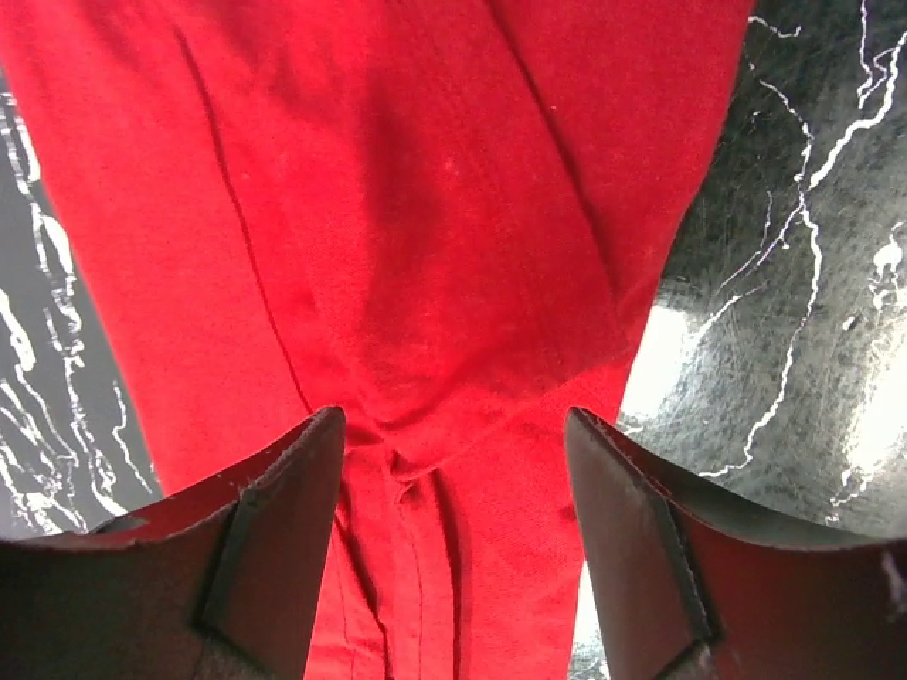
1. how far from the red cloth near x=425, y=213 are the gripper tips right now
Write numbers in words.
Sixty millimetres
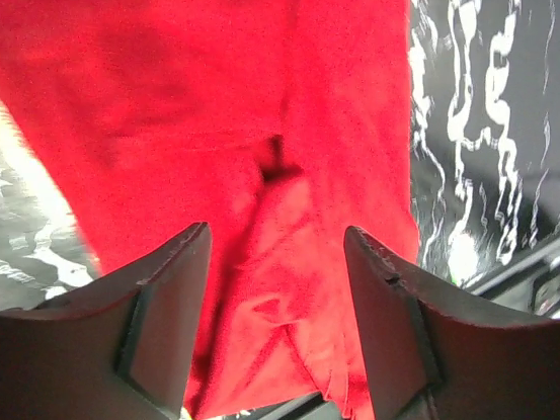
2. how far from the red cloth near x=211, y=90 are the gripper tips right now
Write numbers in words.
Ninety millimetres
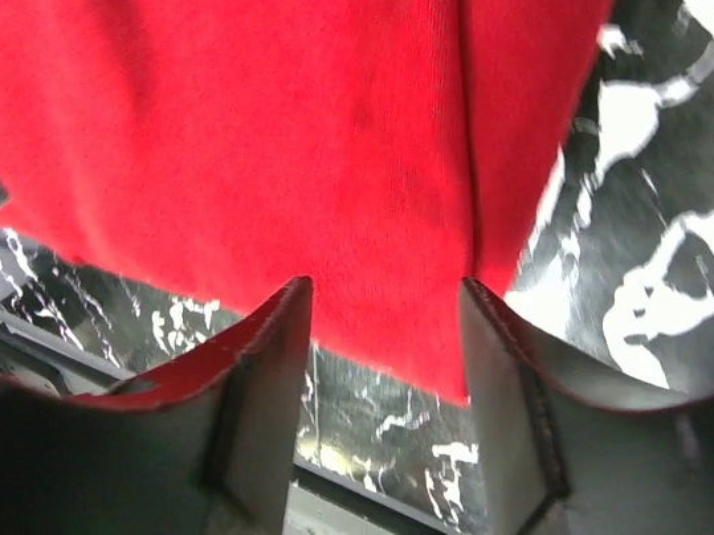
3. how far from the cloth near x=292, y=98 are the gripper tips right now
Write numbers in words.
Sixty-one millimetres
